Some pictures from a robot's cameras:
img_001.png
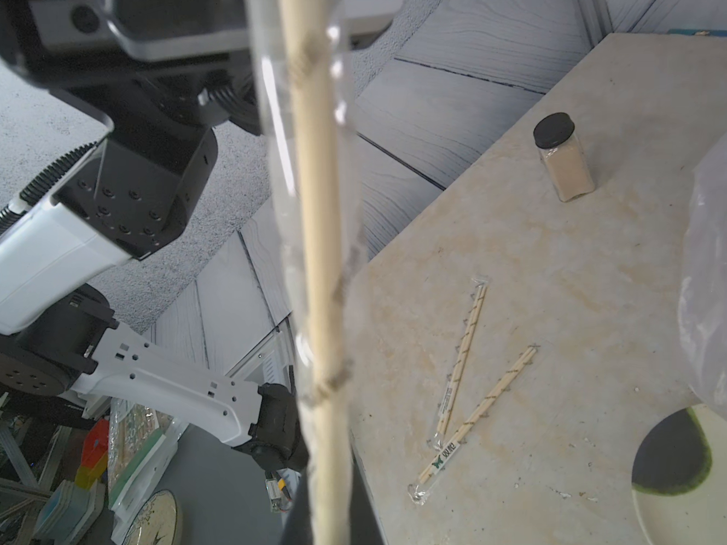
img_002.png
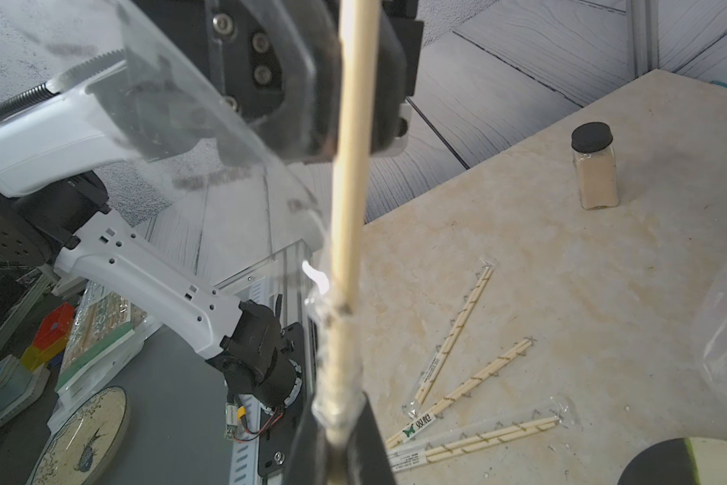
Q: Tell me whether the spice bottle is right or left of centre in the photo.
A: Right
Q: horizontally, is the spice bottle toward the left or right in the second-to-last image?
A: Right
